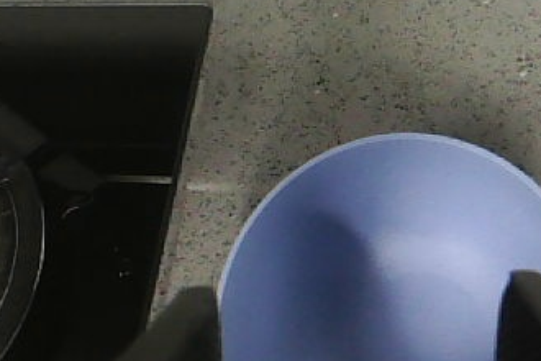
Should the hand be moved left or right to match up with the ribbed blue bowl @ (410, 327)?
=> right
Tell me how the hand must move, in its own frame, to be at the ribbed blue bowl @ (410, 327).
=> right 0.024 m, down 0.145 m and forward 0.210 m
